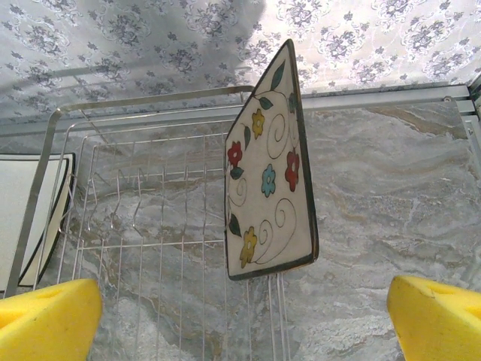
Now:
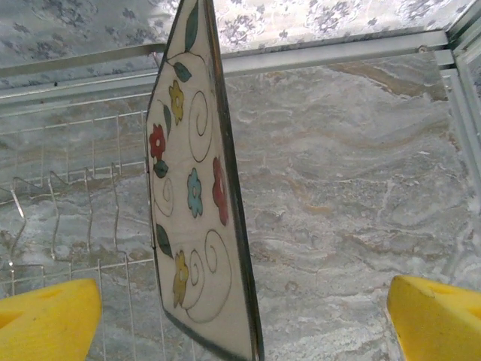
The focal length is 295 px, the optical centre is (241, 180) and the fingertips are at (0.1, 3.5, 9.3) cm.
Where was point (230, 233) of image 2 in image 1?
[298, 191]
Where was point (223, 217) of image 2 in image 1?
[293, 186]
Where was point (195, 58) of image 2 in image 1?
[277, 94]
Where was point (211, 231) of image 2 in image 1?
[282, 200]
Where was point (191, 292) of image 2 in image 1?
[259, 249]
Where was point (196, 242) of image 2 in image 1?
[267, 213]
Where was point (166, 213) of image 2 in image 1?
[238, 204]
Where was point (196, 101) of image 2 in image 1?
[276, 120]
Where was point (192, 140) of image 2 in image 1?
[270, 145]
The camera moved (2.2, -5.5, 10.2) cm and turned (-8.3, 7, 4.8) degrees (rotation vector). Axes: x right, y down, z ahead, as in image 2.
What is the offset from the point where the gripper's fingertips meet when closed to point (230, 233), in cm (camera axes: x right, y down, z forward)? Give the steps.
Match in image 1: (298, 191)
Lens distortion: small
Without the rotation = (298, 191) rotated by (8.3, -7, -4.8) degrees = (260, 145)
Parallax in y = 145 - 233 = -88 px
Pixels from centre = 145 - 180 = -35 px
Depth = (focal length * move down - pixels from centre * move ahead) / parallax = (295 * (-5.5) - (-35) * 10.2) / (-88) = (-1622.5 - (-357)) / (-88) = -1265.5 / (-88) = 14.4 cm
Right of the camera = (x - centre x) * depth / focal length = (230 - 241) * 14.4 / 295 = -0.5 cm
Down from the camera = (y - centre y) * depth / focal length = (233 - 180) * 14.4 / 295 = 2.6 cm
From the fingertips = (right, down, depth) - fingertips = (-0.5, 2.6, 14.4) - (0.1, 3.5, 9.3) = (-0.6, -0.9, 5.1) cm
Between the fingers? no
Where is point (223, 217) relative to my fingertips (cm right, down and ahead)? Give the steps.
Match in image 1: (293, 186)
Lens distortion: small
Without the rotation = (293, 186) rotated by (8.3, -7, -4.8) degrees = (255, 140)
Parallax in y = 140 - 217 = -77 px
Pixels from centre = 140 - 180 = -40 px
Depth = (focal length * move down - pixels from centre * move ahead) / parallax = (295 * (-5.5) - (-40) * 10.2) / (-77) = (-1622.5 - (-408)) / (-77) = -1214.5 / (-77) = 15.8 cm
Right of the camera = (x - centre x) * depth / focal length = (223 - 241) * 15.8 / 295 = -1.0 cm
Down from the camera = (y - centre y) * depth / focal length = (217 - 180) * 15.8 / 295 = 2.0 cm
From the fingertips = (right, down, depth) - fingertips = (-1.0, 2.0, 15.8) - (0.1, 3.5, 9.3) = (-1.1, -1.5, 6.5) cm
Between the fingers? no
